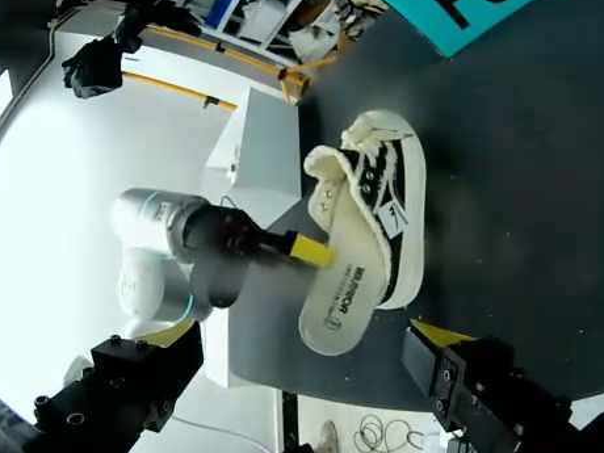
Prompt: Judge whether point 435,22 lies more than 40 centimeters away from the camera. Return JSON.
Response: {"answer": false}

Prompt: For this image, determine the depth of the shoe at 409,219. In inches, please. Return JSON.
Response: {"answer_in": 11.3}

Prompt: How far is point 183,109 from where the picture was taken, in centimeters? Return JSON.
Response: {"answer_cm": 186.8}

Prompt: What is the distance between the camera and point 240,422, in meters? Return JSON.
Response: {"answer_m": 1.422}

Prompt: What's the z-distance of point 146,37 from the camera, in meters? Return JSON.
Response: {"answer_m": 1.588}

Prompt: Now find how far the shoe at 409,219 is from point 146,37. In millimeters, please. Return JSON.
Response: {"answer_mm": 2432}

